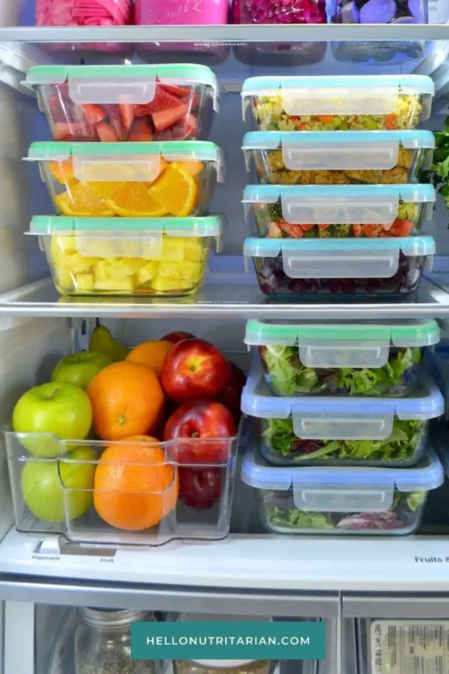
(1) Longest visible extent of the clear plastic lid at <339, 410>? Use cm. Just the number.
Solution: 20.0
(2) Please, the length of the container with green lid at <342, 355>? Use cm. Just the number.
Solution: 19.0
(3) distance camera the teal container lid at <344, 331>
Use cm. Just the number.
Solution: 101.7
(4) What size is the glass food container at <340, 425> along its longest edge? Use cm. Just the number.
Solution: 18.6
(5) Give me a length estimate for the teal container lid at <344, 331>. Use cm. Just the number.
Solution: 19.1
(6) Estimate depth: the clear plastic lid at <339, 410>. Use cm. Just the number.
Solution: 102.2
